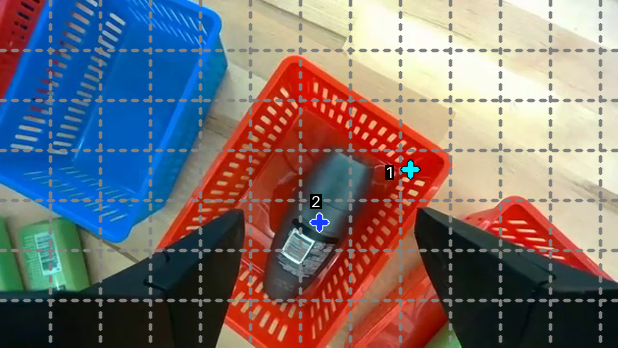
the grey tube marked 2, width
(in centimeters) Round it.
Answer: Approx. 4 cm.
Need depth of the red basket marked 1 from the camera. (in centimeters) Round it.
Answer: Approx. 21 cm.
